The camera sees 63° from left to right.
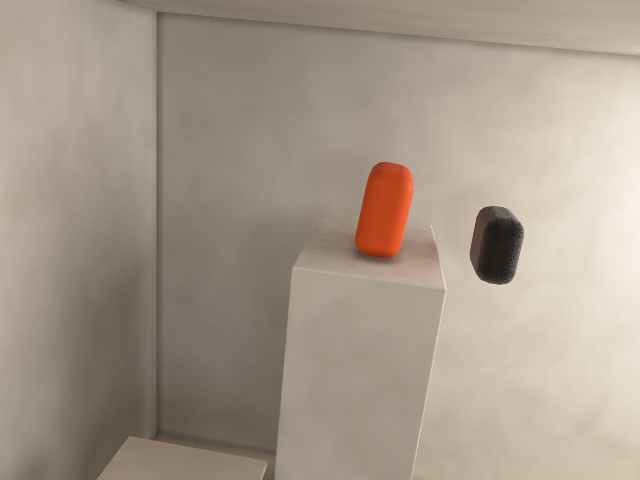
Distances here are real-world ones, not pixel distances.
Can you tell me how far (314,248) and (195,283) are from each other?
126.0cm

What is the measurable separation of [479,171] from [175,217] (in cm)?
168.6

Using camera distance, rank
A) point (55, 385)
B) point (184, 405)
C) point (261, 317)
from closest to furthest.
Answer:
point (55, 385) < point (261, 317) < point (184, 405)

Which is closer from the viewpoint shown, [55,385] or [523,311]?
[55,385]

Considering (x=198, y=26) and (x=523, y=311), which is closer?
(x=198, y=26)

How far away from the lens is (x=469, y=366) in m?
3.007

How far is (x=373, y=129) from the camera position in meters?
2.695

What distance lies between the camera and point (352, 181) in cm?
278.9

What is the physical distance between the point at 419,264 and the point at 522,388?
146.0cm

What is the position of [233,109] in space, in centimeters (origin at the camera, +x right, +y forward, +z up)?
(-45.7, 276.6, 68.9)

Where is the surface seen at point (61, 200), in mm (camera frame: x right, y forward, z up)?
(-1033, 2092, 158)

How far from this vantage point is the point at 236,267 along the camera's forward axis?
3030 mm

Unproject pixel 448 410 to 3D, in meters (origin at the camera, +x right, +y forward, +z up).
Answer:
(0.763, 3.109, -1.012)

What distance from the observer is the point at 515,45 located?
98.00 inches

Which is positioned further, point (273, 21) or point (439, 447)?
point (439, 447)

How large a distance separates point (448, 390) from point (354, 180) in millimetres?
1357

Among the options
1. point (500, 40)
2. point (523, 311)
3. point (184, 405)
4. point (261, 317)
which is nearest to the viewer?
point (500, 40)

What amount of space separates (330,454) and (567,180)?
5.758 ft

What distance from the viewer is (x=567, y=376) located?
2.941m

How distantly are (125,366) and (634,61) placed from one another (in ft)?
9.791

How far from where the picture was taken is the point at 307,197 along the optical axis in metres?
2.849

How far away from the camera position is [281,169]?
2.824 metres

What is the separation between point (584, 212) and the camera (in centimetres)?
266.9
